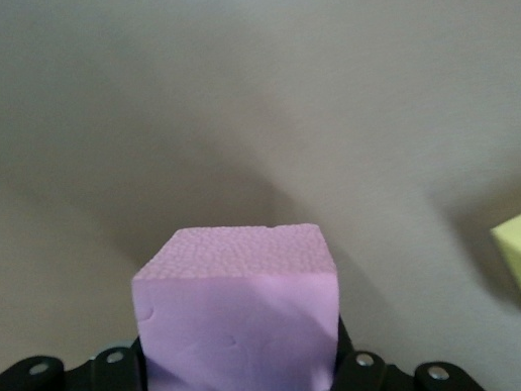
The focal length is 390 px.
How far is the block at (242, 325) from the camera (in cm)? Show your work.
Real size ≈ 5.7 cm
Endpoints: (139, 329), (337, 323)
Size in the image = √((337 − 139)² + (329 − 323)²) = 198 px
Distance from the camera = focal length × real size / size in the image = 390 × 5.7 / 198 = 11.2 cm
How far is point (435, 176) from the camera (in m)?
0.191
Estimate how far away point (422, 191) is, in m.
0.193
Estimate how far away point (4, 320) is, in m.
0.237
